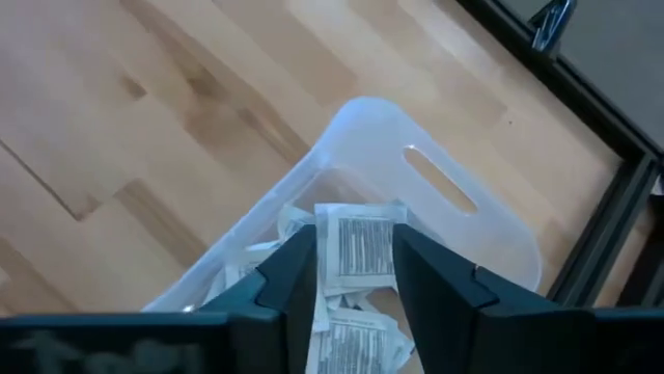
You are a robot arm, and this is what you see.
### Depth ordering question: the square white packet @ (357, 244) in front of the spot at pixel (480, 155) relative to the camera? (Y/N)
Y

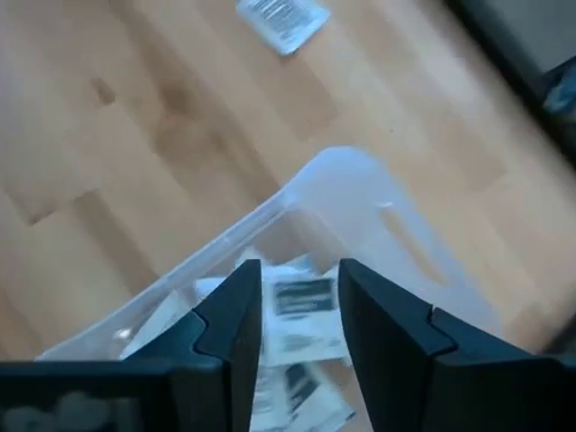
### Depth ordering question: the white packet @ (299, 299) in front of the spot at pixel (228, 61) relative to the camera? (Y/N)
Y

